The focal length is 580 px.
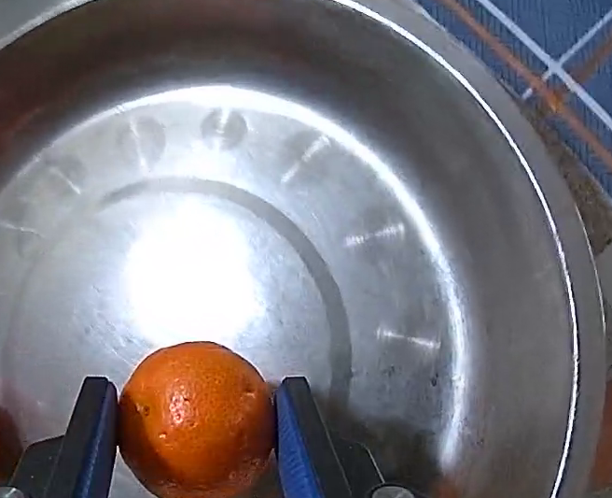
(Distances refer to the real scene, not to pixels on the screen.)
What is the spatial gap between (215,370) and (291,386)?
0.016 meters

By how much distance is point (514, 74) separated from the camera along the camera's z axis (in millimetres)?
164

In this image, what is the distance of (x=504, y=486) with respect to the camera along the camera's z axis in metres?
0.123

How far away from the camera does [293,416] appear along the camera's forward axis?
10.7 cm

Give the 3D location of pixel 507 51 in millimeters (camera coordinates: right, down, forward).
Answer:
(66, -61, 166)

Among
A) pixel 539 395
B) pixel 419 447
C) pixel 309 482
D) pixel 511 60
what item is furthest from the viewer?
pixel 511 60

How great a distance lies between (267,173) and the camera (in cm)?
17.0

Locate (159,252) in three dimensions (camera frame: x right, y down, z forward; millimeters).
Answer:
(-44, 1, 171)

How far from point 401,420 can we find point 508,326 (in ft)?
0.123

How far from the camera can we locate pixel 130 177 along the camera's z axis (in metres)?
0.178

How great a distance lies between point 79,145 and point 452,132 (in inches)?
4.80

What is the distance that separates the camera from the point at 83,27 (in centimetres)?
16.6

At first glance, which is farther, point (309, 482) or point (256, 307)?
point (256, 307)

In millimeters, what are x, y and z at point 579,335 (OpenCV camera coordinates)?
(60, 18, 114)

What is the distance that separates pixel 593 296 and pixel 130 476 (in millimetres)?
135

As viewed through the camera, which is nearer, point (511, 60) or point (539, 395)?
point (539, 395)

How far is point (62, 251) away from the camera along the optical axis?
0.579 ft

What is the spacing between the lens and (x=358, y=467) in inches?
3.62

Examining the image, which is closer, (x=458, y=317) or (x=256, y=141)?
(x=458, y=317)

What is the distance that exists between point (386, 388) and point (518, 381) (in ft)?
0.118

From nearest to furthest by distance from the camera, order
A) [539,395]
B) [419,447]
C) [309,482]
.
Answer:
[309,482] < [539,395] < [419,447]

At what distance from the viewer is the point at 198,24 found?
164 mm

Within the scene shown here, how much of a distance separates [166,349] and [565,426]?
3.54 inches
